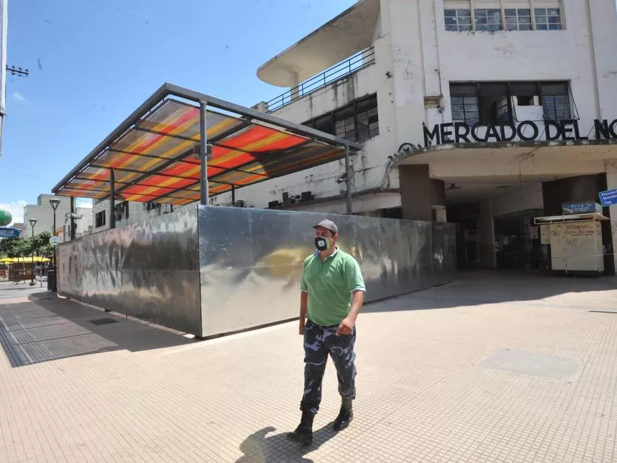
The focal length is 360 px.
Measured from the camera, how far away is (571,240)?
13.6m

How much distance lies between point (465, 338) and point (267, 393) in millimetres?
3483

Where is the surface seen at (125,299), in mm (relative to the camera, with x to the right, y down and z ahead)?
(-4457, 1658, 8835)

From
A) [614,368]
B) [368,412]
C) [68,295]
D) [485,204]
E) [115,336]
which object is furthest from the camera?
[485,204]

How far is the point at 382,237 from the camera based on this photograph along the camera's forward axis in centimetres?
1028

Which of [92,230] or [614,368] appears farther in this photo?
[92,230]

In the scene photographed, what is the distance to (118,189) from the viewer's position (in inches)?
547

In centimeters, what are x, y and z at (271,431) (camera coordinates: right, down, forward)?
(-31, 166, 300)

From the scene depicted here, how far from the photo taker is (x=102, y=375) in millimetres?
4645

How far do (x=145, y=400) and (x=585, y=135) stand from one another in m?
17.1

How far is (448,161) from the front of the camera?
558 inches

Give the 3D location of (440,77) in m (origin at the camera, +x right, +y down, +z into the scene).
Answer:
(5.27, -6.18, 14.27)

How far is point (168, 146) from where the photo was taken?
9.21 m

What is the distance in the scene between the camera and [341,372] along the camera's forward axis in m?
2.91

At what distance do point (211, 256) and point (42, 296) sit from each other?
1319cm

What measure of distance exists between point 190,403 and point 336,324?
1868mm

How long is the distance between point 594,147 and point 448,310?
9.33 m

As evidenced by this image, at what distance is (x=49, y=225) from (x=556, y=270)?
280 feet

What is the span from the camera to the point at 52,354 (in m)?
5.77

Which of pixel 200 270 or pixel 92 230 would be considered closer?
pixel 200 270

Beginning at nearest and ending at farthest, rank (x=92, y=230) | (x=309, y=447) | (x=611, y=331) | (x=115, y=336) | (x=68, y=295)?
(x=309, y=447), (x=611, y=331), (x=115, y=336), (x=68, y=295), (x=92, y=230)

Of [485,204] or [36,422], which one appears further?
[485,204]

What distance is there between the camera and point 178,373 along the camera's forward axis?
4584 millimetres
